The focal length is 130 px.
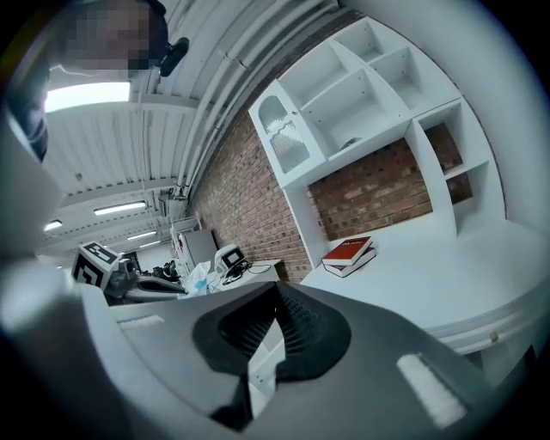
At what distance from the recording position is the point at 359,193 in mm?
730

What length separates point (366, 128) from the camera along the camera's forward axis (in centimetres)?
55.8

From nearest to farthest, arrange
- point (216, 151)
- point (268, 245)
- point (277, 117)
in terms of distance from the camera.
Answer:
point (277, 117) → point (268, 245) → point (216, 151)

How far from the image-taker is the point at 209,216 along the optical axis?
234.4 centimetres

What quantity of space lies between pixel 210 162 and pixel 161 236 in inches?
164.52

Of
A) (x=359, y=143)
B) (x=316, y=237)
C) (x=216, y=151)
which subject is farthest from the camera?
(x=216, y=151)

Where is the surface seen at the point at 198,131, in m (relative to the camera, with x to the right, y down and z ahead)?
(-1.150, -1.246, 1.516)

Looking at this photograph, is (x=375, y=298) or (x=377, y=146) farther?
(x=377, y=146)

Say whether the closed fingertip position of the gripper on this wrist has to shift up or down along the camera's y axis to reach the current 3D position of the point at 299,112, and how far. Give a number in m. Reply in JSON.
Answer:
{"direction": "up", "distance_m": 0.585}

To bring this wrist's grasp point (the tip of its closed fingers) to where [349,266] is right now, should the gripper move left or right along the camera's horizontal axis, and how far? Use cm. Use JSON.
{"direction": "right", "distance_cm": 31.8}

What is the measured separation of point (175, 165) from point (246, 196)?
1.924 metres

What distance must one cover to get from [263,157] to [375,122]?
3.082 feet

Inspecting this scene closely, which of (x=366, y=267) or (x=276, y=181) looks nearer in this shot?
(x=366, y=267)

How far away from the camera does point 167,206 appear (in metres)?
2.933

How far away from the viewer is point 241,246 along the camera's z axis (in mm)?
1761

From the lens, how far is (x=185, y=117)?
1.285 meters

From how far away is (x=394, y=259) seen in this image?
16.69 inches

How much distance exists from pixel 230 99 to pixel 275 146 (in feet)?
3.794

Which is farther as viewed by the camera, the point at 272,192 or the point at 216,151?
the point at 216,151

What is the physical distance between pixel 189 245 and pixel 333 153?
239.8 cm

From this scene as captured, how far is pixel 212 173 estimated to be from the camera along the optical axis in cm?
192.5

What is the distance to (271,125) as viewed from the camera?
0.681 m

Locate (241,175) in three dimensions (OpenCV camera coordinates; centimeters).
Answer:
(-42.2, -47.8, 144.5)

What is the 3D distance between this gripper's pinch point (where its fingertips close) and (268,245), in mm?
1301

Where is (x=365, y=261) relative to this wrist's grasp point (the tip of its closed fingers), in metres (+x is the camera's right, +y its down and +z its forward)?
(0.418, 0.156, 0.415)

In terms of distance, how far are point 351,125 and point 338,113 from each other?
0.368 ft

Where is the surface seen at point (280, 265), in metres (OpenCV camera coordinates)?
(0.034, 0.516, 1.316)
